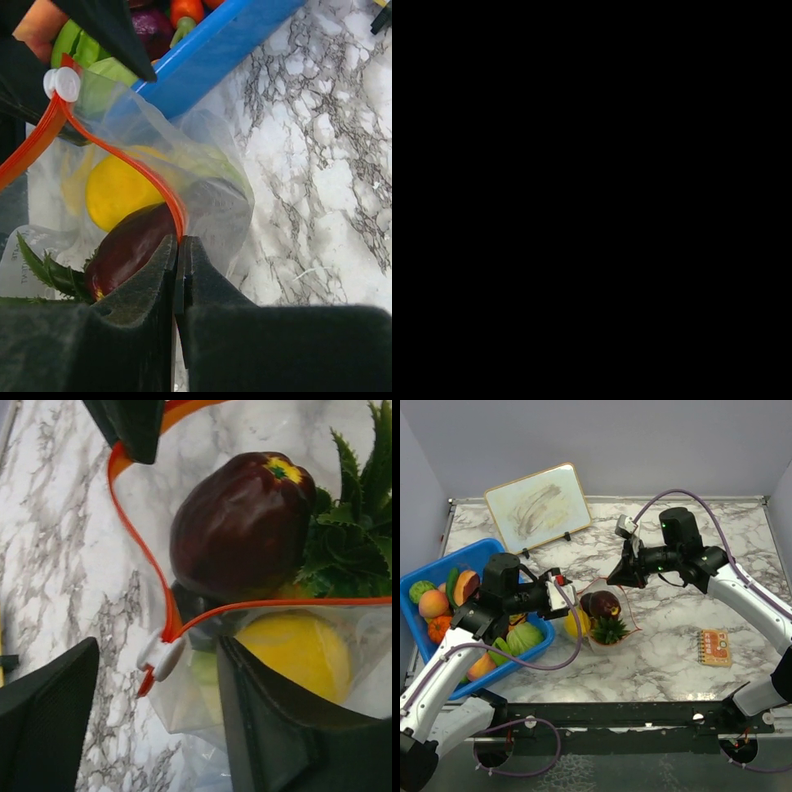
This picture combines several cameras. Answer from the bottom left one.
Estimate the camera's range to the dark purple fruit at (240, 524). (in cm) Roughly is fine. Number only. 18
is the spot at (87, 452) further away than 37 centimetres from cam yep
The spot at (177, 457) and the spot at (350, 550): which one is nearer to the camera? spot at (350, 550)
